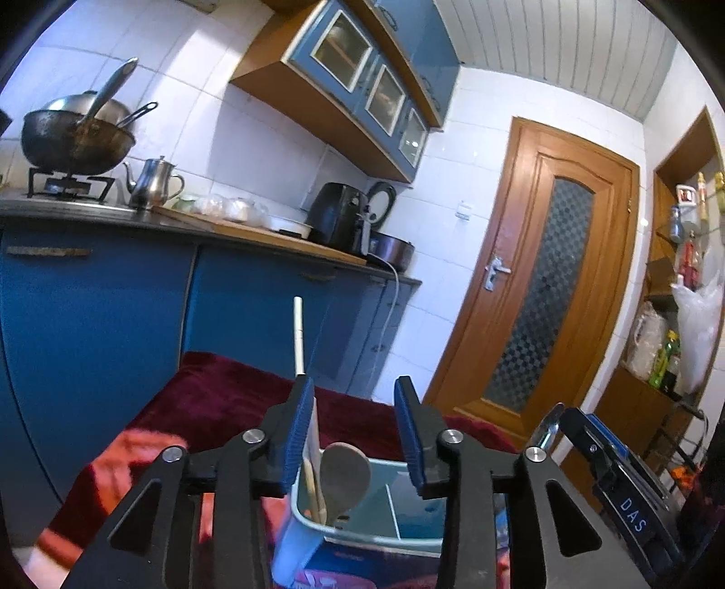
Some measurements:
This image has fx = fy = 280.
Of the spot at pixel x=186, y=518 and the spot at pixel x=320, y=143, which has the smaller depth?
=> The spot at pixel x=186, y=518
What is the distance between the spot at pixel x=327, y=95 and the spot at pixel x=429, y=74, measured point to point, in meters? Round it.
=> Roughly 0.73 m
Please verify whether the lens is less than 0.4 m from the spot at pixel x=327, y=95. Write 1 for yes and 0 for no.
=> 0
